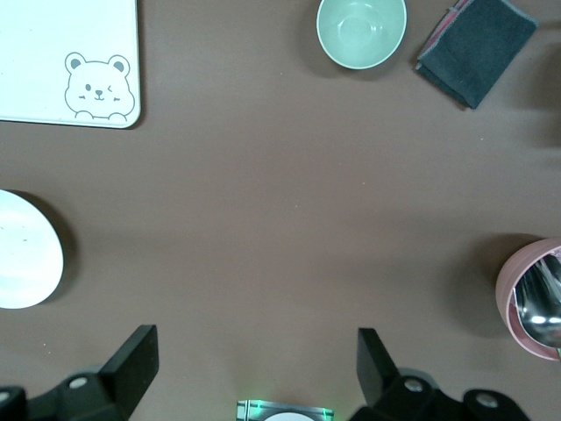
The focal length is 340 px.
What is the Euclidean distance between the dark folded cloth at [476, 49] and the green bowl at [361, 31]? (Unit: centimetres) 16.6
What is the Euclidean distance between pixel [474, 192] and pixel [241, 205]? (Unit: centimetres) 38.5
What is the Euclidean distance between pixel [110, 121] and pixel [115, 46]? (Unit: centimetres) 11.5
